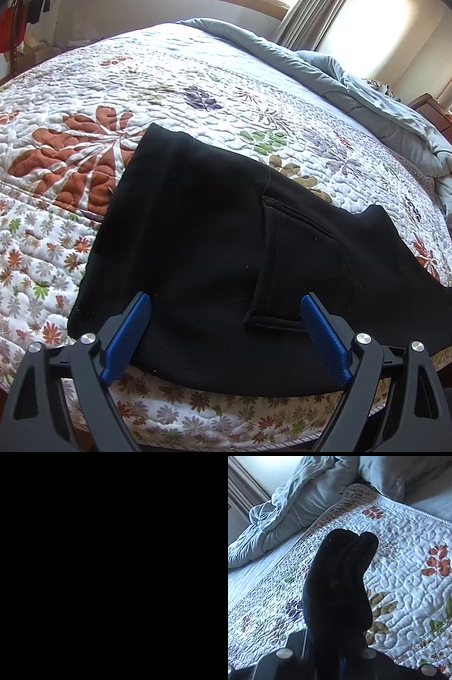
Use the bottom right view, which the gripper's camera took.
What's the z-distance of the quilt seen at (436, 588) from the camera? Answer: It's about 12.4 inches away.
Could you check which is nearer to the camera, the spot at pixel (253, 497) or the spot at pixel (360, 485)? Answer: The spot at pixel (360, 485) is closer to the camera.
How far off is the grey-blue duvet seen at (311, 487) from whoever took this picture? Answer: Close to 30.3 inches.
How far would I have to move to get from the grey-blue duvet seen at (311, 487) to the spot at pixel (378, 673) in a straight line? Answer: Roughly 31.8 inches.
